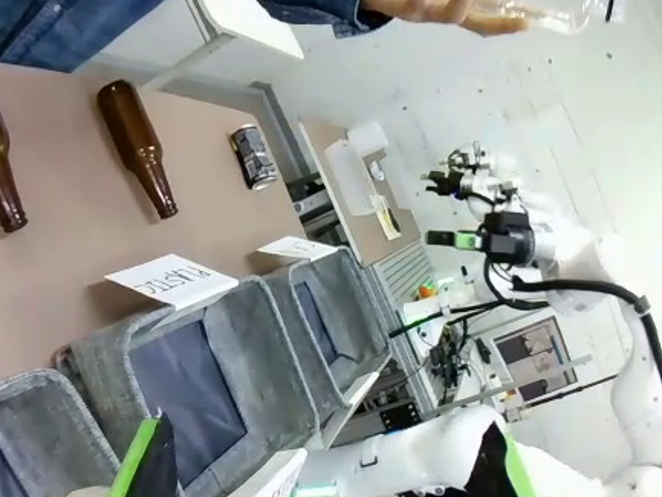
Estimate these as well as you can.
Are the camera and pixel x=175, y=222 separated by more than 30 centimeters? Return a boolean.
true
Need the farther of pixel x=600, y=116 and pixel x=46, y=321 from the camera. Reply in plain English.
It's pixel x=600, y=116.
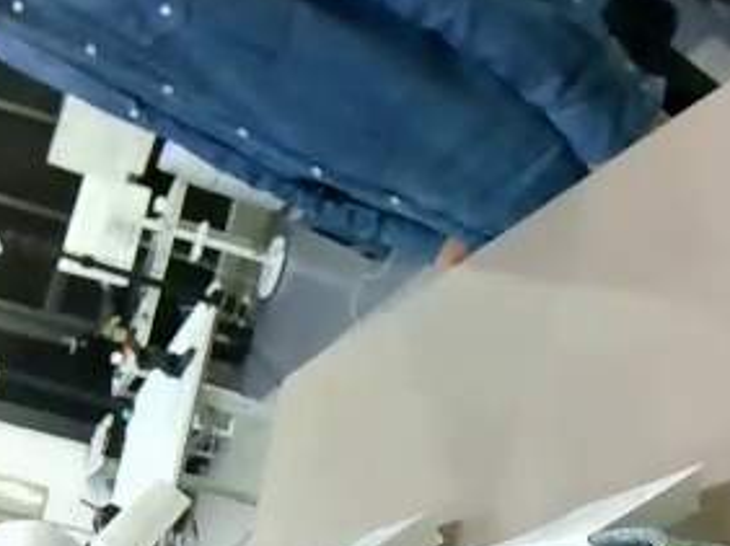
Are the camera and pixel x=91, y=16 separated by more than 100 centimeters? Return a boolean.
false
